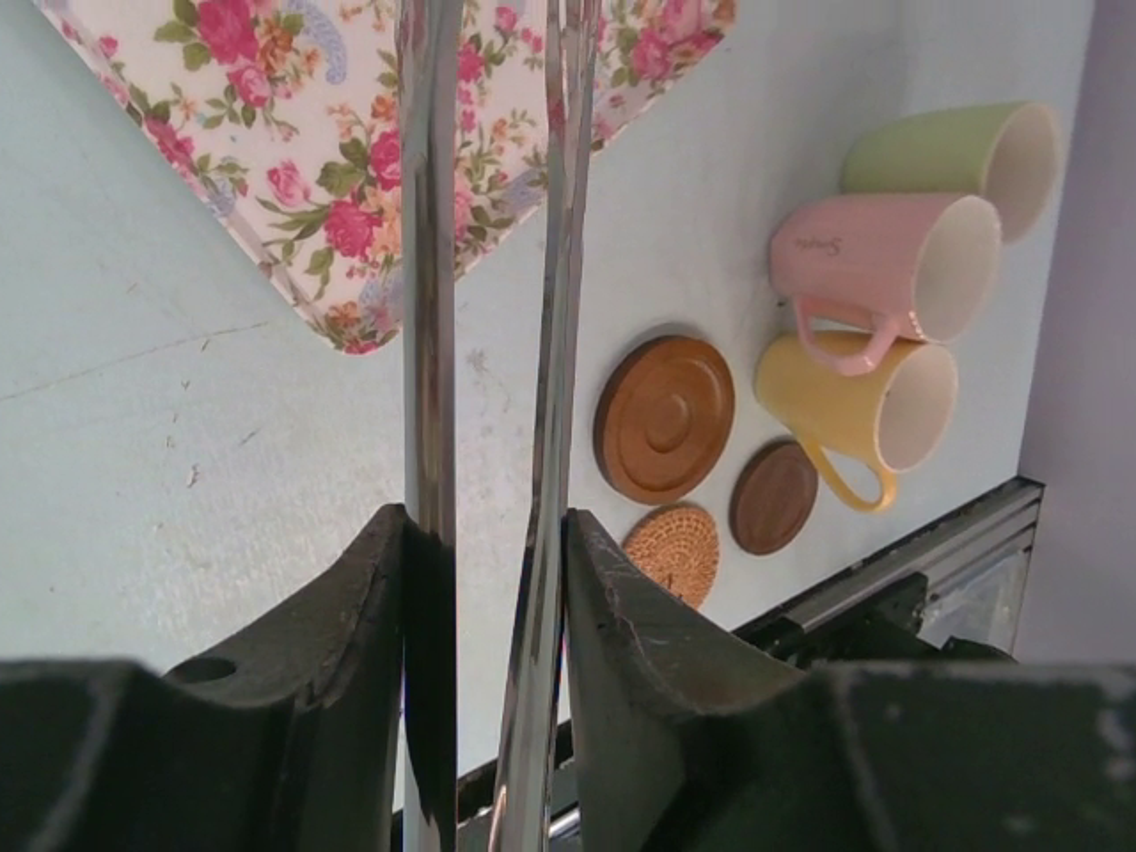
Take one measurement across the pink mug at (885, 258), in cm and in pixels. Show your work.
Physical size ≈ 9.2 cm
Edges: (885, 194), (885, 352)
Apparent size = 352 − 194 = 158 px
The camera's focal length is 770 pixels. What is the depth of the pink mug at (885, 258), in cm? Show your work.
Distance = focal length × physical size / apparent size = 770 × 9.2 / 158 = 44.8 cm
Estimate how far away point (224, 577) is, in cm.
37.0
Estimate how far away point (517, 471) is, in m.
0.443
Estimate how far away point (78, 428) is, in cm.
31.8
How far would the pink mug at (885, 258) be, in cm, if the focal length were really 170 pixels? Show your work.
Distance = focal length × physical size / apparent size = 170 × 9.2 / 158 = 9.9 cm
